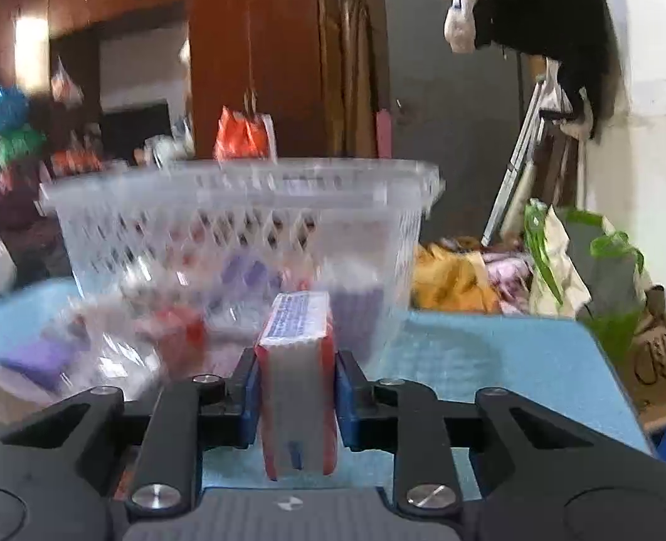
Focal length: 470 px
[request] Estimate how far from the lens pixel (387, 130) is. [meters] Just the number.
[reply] 2.588
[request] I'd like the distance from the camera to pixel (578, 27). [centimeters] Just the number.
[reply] 100.0
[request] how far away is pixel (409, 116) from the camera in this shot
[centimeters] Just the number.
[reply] 252.8
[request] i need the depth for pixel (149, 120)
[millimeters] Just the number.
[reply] 2780
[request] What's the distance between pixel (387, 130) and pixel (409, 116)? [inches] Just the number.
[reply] 5.9
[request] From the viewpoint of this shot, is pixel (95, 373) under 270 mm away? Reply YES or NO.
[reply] YES
